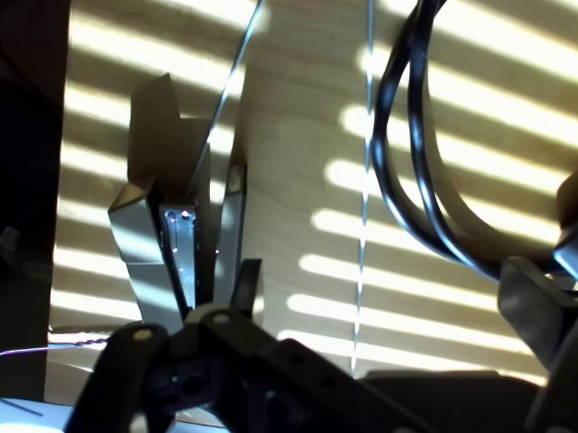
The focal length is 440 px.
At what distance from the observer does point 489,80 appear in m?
0.221

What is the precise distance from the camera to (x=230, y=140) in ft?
0.732

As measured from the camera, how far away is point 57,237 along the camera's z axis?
0.790 ft

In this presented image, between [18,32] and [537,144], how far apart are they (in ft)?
3.162

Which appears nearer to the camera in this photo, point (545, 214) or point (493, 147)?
point (493, 147)

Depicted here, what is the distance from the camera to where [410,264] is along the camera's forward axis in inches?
10.65

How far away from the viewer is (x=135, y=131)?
21.6 cm

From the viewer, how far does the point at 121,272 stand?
254 mm

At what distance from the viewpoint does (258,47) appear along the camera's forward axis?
0.666 ft

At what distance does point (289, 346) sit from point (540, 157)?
21.4 cm

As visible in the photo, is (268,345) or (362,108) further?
(362,108)

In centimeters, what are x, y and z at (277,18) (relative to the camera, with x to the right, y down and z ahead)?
(-0.5, -8.8, 19.8)

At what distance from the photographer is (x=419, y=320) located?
0.293 meters

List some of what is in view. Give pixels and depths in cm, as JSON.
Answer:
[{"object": "stapler", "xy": [147, 252], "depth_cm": 21.0}, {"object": "table", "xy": [298, 139], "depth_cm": 22.6}]

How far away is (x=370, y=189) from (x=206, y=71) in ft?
0.345

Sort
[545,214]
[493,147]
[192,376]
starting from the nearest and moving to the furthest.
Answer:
[192,376] < [493,147] < [545,214]

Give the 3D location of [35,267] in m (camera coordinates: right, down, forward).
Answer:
(-0.604, 0.123, 1.069)

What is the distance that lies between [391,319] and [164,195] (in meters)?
0.166
